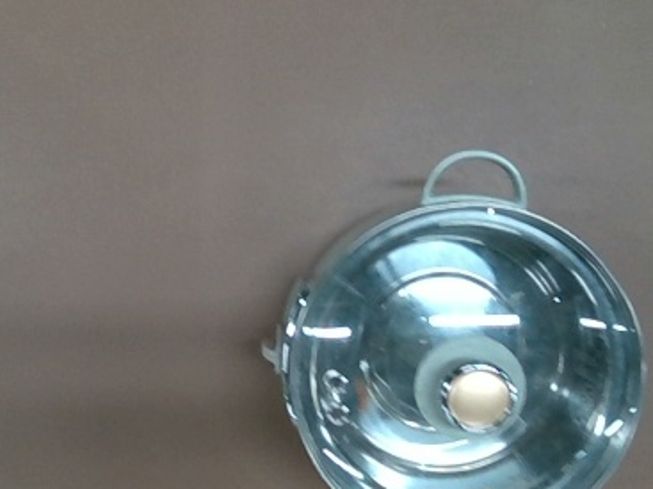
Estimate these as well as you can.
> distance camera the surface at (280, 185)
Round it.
60cm
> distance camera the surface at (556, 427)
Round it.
52cm
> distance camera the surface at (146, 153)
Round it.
61cm
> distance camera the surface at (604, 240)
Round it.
60cm
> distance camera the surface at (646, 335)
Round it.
60cm
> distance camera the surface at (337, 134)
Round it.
60cm
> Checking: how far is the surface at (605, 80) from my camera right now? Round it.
60cm
